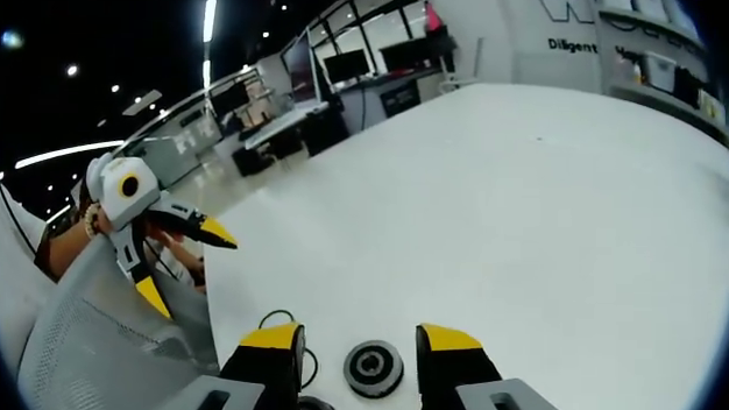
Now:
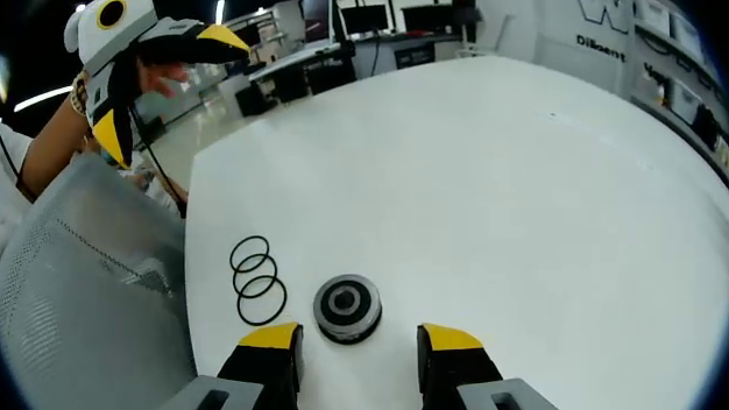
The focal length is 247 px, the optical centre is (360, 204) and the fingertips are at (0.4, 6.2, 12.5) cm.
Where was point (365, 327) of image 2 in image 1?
[390, 383]
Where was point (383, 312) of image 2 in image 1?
[405, 369]
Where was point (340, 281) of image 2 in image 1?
[365, 347]
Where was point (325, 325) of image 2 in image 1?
[355, 385]
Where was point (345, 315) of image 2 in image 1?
[372, 375]
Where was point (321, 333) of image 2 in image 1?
[353, 391]
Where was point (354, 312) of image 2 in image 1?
[380, 372]
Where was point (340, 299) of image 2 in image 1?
[366, 363]
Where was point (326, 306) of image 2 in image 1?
[355, 370]
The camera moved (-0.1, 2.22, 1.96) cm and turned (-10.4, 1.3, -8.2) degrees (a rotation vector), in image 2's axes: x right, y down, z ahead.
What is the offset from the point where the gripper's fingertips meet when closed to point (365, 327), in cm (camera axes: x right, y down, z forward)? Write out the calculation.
Match in image 1: (390, 383)
Lens distortion: too large to triangulate
Depth ≈ 12.6 cm
Right of the camera ≈ 0.3 cm
Down from the camera ≈ 6.9 cm
Offset = (right, down, depth) - fingertips = (0.3, 6.9, 12.6) - (0.4, 6.2, 12.5) = (-0.1, 0.7, 0.1) cm
Between the fingers? yes
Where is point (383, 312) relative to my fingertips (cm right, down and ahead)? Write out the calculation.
Match in image 1: (405, 369)
Lens distortion: too large to triangulate
Depth ≈ 14.8 cm
Right of the camera ≈ 1.5 cm
Down from the camera ≈ 7.0 cm
Offset = (right, down, depth) - fingertips = (1.5, 7.0, 14.8) - (0.4, 6.2, 12.5) = (1.1, 0.8, 2.3) cm
Between the fingers? no
